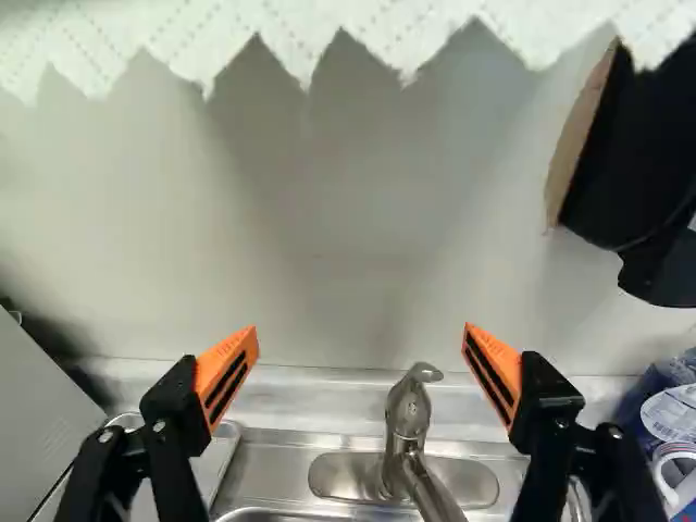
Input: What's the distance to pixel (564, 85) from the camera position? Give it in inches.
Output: Approx. 7.9 in.
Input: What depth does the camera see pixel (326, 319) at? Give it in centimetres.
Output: Approx. 35.9 cm.
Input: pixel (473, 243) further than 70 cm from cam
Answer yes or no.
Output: No.
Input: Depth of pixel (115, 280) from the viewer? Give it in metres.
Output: Approx. 0.348 m.
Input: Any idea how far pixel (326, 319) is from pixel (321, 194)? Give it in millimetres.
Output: Approx. 173 mm.
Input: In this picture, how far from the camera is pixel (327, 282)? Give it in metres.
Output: Approx. 0.325 m.
